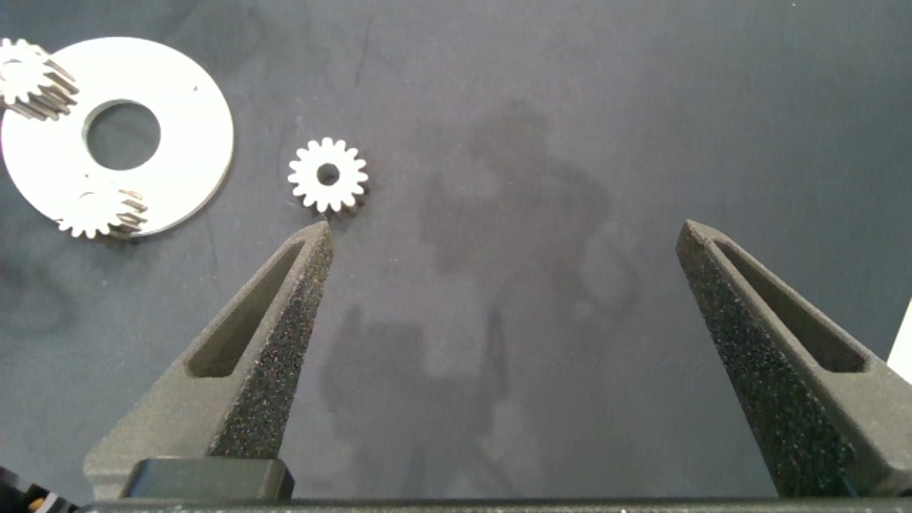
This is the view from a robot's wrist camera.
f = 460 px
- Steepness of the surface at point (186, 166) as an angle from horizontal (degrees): 3
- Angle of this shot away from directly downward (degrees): 9
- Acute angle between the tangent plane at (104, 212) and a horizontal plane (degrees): 10
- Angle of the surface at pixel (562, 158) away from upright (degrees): 90
